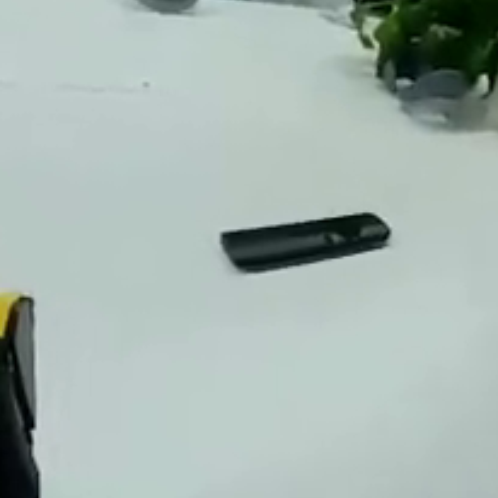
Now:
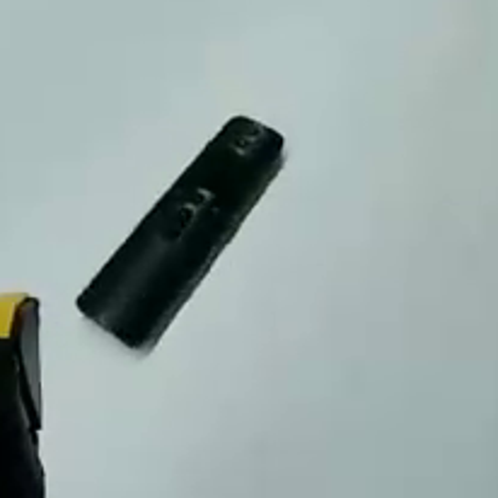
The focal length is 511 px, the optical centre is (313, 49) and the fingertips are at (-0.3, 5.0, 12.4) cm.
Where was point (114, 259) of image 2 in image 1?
[257, 231]
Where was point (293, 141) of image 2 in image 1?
[400, 241]
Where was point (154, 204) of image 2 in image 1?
[296, 223]
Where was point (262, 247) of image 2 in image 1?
[351, 273]
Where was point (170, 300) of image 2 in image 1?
[279, 262]
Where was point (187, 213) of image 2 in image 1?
[311, 234]
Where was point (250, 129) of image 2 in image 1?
[374, 222]
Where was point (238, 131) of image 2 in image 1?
[365, 220]
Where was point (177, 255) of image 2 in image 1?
[295, 248]
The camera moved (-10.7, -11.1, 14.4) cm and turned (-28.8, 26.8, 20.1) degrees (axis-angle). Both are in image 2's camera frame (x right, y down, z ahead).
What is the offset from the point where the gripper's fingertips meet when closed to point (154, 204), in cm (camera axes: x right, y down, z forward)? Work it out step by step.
Same point in image 1: (296, 223)
Lens distortion: large, but it mostly cancels out here
Without the rotation = (296, 223) rotated by (28.8, -26.8, -20.1) degrees = (62, 5)
Shift in y = 5 − 204 = -199 px
Pixels from centre = 5 − 49 = -44 px
Depth = (focal length × move down − pixels from centre × move ahead) ÷ shift = (511 × (-11.1) − (-44) × 14.4) ÷ (-199) = (-5672.1 − (-633.6)) ÷ (-199) = -5038.5 ÷ (-199) = 25.3 cm
Right of the camera ≈ -8.4 cm
Down from the camera ≈ 8.2 cm
From the fingertips = (right, down, depth) − fingertips = (-8.4, 8.2, 25.3) − (-0.3, 5.0, 12.4) = (-8.1, 3.2, 12.9) cm
Is that point where the fingertips would close? no
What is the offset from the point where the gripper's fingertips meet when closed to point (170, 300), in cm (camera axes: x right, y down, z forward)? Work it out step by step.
Same point in image 1: (279, 262)
Lens distortion: large, but it mostly cancels out here
Without the rotation = (279, 262) rotated by (28.8, -26.8, -20.1) degrees = (63, 46)
Shift in y = 46 − 300 = -254 px
Pixels from centre = 46 − 49 = -3 px
Depth = (focal length × move down − pixels from centre × move ahead) ÷ shift = (511 × (-11.1) − (-3) × 14.4) ÷ (-254) = (-5672.1 − (-43.2)) ÷ (-254) = -5628.9 ÷ (-254) = 22.2 cm
Right of the camera ≈ -7.0 cm
Down from the camera ≈ 12.3 cm
From the fingertips = (right, down, depth) − fingertips = (-7.0, 12.3, 22.2) − (-0.3, 5.0, 12.4) = (-6.7, 7.3, 9.8) cm
Is that point where the fingertips would close? no
